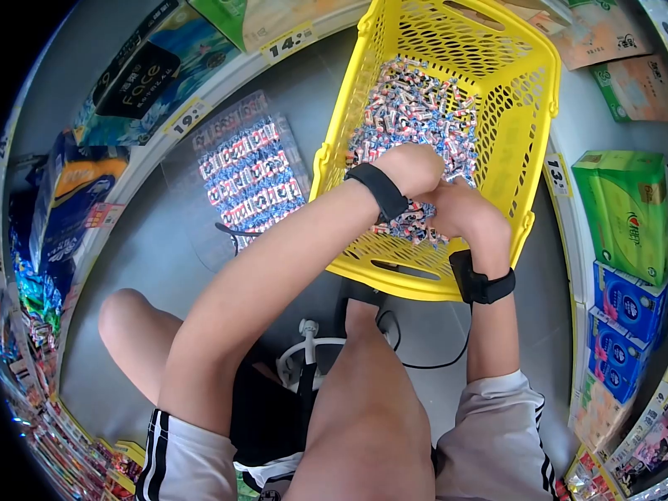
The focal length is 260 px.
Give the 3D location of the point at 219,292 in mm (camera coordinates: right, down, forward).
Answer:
(-87, 30, 179)

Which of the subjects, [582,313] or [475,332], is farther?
[582,313]

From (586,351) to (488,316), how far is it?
2.269ft

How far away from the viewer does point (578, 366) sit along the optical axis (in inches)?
20.16

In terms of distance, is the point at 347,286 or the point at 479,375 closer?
the point at 479,375

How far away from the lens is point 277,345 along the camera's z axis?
66.7 cm

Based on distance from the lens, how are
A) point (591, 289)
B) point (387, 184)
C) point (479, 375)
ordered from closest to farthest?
point (387, 184)
point (479, 375)
point (591, 289)

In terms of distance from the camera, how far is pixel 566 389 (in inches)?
26.79

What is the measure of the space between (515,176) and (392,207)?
26.1cm

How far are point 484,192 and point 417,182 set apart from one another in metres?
0.257

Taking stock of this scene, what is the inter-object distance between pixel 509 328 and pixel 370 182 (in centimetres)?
23.7

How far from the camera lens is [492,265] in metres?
0.238

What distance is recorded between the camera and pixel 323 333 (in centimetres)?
64.2

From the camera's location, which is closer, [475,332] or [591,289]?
[475,332]

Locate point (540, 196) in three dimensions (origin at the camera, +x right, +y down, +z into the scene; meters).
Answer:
(0.536, -0.152, 0.507)

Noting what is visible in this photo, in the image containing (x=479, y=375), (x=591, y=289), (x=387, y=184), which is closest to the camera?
(x=387, y=184)

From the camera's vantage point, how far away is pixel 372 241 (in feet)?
1.398

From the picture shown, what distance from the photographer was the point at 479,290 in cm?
25.1

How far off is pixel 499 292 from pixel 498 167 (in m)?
0.255

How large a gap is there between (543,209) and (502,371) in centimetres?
51.5

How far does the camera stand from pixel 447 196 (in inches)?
11.31

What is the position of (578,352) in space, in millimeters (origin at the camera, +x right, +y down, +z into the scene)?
(787, 336, 498)

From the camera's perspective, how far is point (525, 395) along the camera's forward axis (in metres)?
0.216
